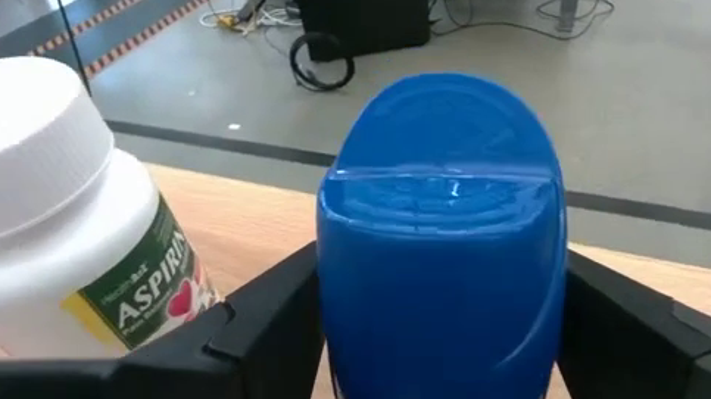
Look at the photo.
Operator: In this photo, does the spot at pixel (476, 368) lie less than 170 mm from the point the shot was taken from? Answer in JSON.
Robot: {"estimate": true}
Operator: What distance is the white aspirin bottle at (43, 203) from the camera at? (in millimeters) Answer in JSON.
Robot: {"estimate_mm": 102}
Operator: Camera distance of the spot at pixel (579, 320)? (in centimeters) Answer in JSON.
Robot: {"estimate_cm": 8.3}
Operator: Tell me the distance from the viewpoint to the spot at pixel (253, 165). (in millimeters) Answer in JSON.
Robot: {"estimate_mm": 1892}
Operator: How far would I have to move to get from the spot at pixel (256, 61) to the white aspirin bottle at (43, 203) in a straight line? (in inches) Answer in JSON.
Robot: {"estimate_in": 101.6}
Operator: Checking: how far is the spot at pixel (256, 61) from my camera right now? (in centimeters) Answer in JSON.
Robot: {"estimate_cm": 253.4}
